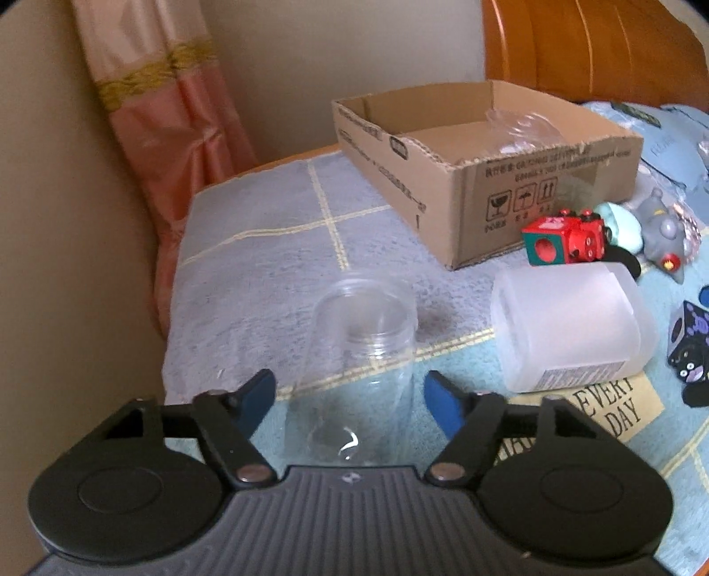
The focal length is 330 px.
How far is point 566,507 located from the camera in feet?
0.139

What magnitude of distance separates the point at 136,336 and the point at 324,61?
78.0 cm

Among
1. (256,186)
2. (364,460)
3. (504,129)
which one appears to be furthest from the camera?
(256,186)

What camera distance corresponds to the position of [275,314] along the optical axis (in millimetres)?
208

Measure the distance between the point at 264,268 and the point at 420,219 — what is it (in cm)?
11.9

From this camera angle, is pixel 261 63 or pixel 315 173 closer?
pixel 315 173

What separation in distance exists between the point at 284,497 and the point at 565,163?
0.805 ft

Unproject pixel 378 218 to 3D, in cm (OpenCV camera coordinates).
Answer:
(2.3, -6.5, 27.0)

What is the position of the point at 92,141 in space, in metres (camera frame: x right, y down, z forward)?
(-0.429, -0.259, 0.377)

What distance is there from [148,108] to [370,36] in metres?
0.608

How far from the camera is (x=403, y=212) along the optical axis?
249 millimetres

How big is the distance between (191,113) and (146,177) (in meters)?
0.158

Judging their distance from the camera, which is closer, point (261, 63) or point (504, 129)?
point (504, 129)

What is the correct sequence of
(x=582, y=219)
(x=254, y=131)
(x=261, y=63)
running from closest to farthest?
(x=582, y=219) → (x=261, y=63) → (x=254, y=131)

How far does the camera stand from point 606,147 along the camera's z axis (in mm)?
184

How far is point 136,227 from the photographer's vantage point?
52.0 cm

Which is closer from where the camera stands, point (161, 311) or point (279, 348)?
point (279, 348)

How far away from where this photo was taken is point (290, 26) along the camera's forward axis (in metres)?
0.616

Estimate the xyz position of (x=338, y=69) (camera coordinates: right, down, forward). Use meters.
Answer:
(-0.033, -0.607, 0.729)

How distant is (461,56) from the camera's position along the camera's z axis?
74.8cm

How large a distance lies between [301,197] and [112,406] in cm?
36.7

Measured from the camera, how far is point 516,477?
0.054 metres

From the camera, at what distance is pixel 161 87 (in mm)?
389
